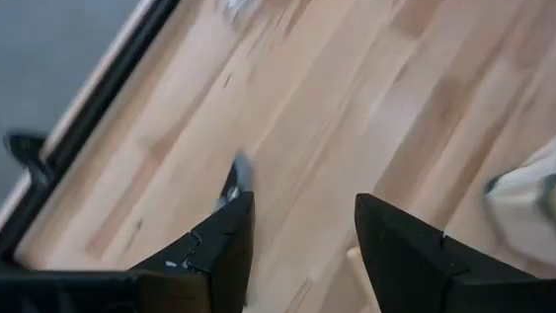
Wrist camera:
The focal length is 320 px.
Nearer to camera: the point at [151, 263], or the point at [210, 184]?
The nearer one is the point at [151, 263].
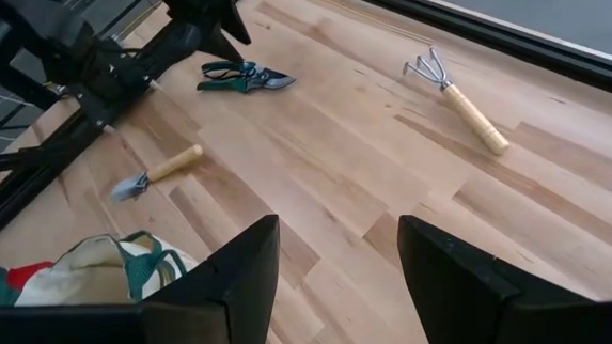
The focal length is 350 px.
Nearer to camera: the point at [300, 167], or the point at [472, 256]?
The nearer one is the point at [472, 256].
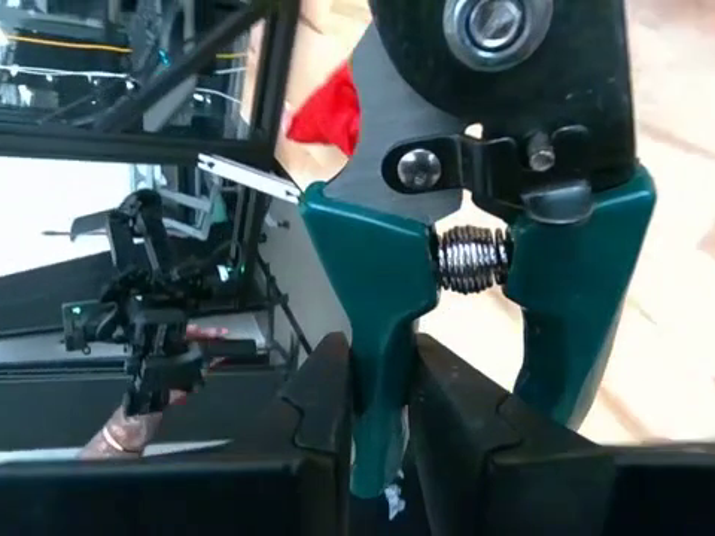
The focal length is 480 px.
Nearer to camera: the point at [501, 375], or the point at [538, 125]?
The nearer one is the point at [538, 125].
